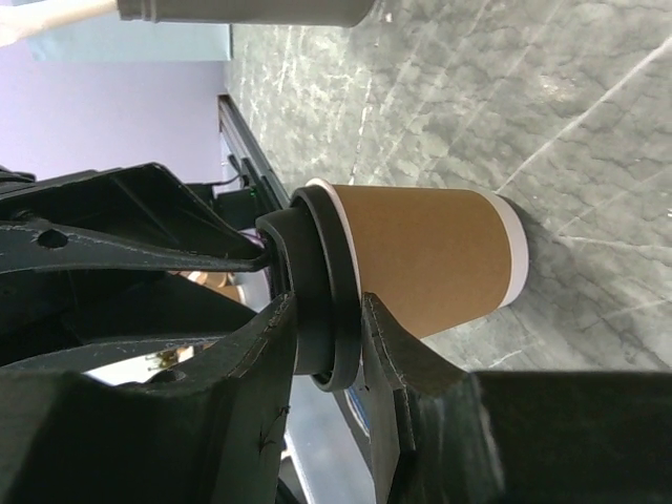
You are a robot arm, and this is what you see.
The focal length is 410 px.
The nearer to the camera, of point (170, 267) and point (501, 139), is point (170, 267).
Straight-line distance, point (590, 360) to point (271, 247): one hundred forty-nine millimetres.
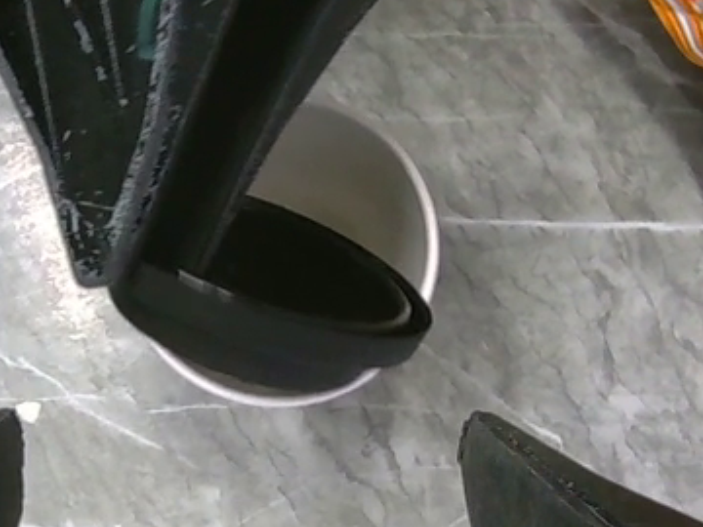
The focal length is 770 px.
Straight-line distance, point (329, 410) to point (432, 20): one hundred sixty-one millimetres.
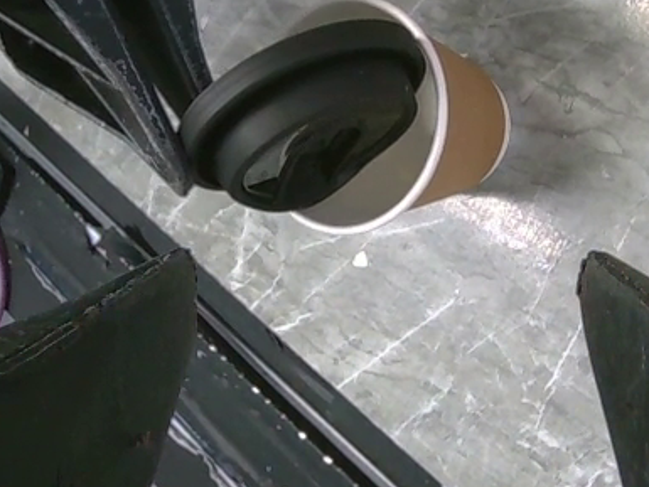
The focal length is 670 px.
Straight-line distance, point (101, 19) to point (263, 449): two hundred ninety-three millimetres.
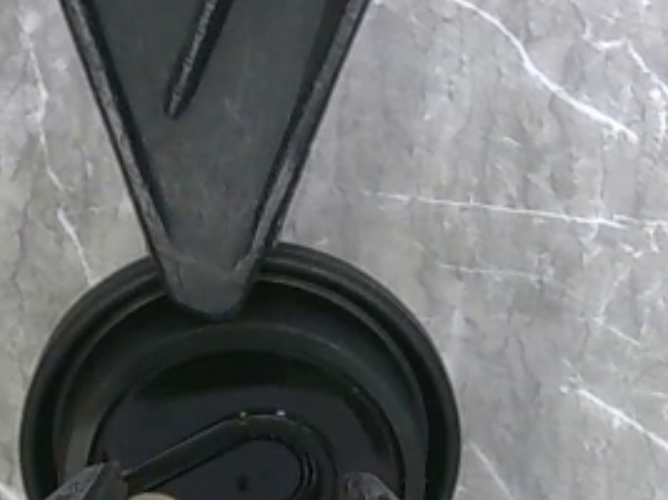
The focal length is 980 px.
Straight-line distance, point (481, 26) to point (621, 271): one hundred millimetres.
